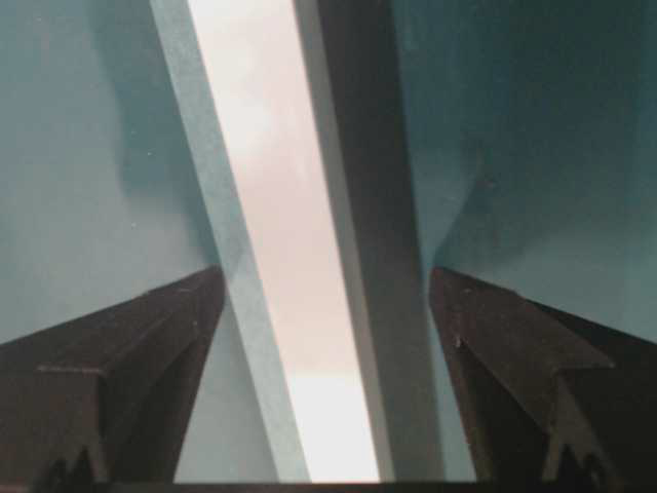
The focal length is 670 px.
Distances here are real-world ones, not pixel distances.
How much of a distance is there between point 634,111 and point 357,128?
56mm

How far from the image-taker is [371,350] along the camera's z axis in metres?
0.170

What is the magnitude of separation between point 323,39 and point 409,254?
2.01 inches

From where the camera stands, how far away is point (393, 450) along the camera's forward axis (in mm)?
188

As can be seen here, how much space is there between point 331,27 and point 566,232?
6.9cm

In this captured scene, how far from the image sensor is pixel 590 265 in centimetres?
15.3

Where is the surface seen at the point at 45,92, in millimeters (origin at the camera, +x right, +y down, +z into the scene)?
(-55, -32, 133)

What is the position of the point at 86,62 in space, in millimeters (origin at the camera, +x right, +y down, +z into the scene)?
(-46, -38, 129)

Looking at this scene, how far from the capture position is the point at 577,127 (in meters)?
0.136

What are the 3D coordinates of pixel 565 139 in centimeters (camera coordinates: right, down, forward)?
(4.9, -2.4, 13.7)

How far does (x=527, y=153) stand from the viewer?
0.455 ft

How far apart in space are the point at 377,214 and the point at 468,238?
0.071 ft

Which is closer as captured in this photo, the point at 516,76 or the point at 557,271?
the point at 516,76

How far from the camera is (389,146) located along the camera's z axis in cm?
13.8

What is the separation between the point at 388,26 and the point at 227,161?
2.05 inches

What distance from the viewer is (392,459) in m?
0.188

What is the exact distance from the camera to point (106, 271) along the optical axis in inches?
6.14

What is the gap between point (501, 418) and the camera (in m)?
0.122

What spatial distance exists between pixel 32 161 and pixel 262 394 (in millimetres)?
80
